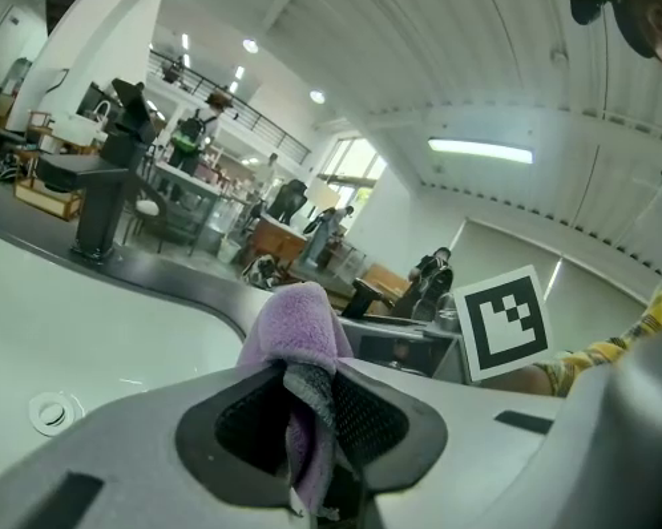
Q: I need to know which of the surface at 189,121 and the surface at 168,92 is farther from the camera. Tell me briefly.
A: The farther one is the surface at 168,92.
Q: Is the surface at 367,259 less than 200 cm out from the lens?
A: No.
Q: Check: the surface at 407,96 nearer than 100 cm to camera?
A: No.
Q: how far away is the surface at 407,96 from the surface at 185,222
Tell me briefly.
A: It's about 310 cm.
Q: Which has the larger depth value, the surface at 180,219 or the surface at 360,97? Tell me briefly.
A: The surface at 360,97 is deeper.
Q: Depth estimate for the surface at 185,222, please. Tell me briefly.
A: 194 cm.
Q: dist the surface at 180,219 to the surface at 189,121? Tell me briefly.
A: I get 115 cm.
